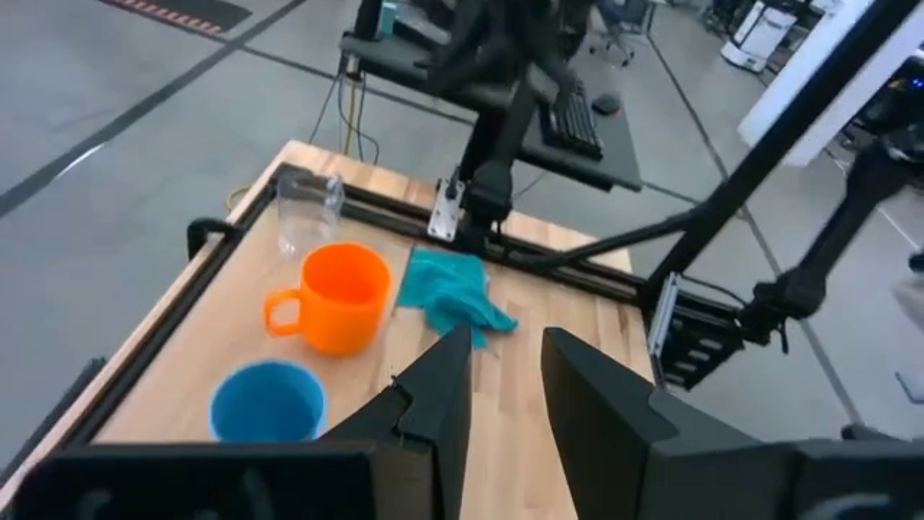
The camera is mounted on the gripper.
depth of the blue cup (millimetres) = 373
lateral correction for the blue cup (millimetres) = left 170
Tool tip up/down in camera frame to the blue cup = down
